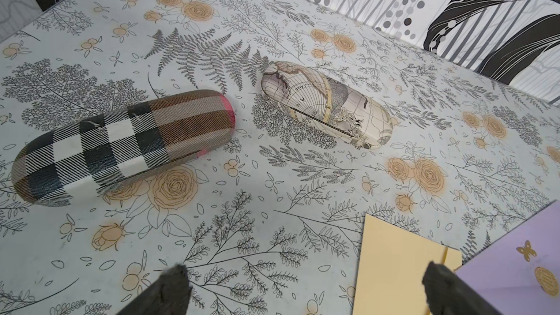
Question: Need to move the gripper toward the gold sticker seen at x=526, y=251 — which way sideways should it go?
Answer: right

Question: The gold sticker seen at x=526, y=251 needs to end up where the round gold seal seen at x=545, y=277 is; how far left/right, up/down and forward/back should it go by the camera's axes? In mm, please.
Answer: right 12 mm / down 22 mm / back 10 mm

